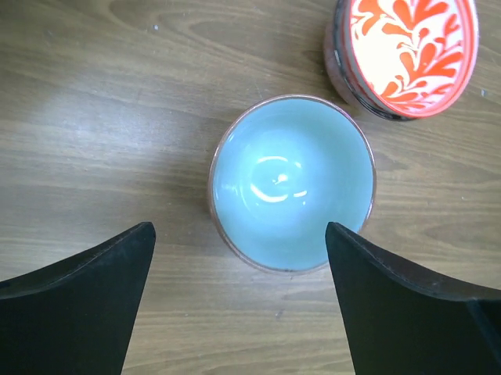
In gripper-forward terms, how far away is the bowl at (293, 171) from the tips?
3.3 inches.
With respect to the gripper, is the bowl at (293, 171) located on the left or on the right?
Right.
